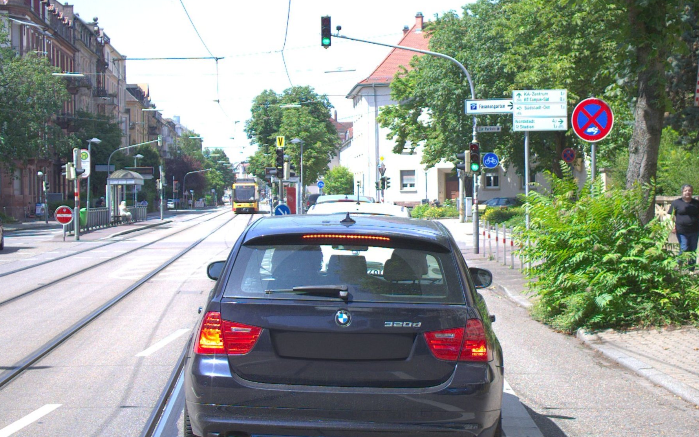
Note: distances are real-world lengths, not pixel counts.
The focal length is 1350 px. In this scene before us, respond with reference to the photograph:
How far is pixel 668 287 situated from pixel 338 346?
997 centimetres

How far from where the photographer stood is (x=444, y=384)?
671cm

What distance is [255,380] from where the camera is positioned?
681 centimetres

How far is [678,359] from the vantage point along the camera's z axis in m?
13.5

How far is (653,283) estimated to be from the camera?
15882mm

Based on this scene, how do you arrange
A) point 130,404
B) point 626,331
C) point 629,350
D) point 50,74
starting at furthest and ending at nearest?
point 50,74 > point 626,331 > point 629,350 > point 130,404

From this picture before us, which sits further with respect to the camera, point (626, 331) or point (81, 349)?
point (626, 331)

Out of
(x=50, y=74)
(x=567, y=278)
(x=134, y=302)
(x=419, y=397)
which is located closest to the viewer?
(x=419, y=397)

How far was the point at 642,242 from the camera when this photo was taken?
16508 millimetres

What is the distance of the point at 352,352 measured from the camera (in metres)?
6.80

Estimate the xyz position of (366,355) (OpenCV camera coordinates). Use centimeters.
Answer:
(8, 68, 674)

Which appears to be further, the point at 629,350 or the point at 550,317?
the point at 550,317

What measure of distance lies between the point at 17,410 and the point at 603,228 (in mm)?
8649

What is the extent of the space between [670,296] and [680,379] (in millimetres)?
4031

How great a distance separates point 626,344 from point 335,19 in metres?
22.8

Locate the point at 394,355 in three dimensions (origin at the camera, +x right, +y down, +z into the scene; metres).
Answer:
(0.23, 0.68, 6.73)

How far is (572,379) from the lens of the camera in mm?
12121

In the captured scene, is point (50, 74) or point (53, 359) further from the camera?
point (50, 74)

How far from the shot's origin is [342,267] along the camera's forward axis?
24.9ft

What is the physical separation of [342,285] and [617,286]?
28.8 feet

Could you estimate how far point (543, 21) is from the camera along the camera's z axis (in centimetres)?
4501

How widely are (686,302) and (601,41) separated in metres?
28.4

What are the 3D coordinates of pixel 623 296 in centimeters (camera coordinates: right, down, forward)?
(325, 91, 1601)
